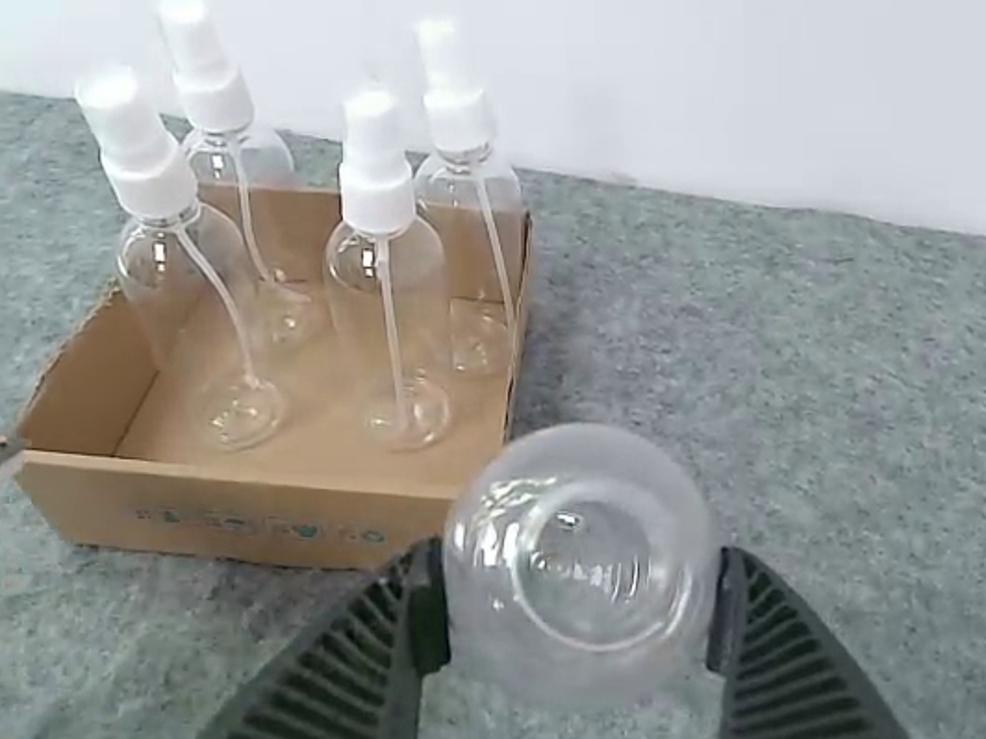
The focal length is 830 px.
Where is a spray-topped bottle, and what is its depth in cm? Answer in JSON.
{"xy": [234, 150], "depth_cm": 30.4}
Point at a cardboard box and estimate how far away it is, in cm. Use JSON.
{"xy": [117, 475], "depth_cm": 26.3}
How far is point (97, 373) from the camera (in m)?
0.31
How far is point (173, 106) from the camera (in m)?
0.48
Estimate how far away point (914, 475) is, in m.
0.34
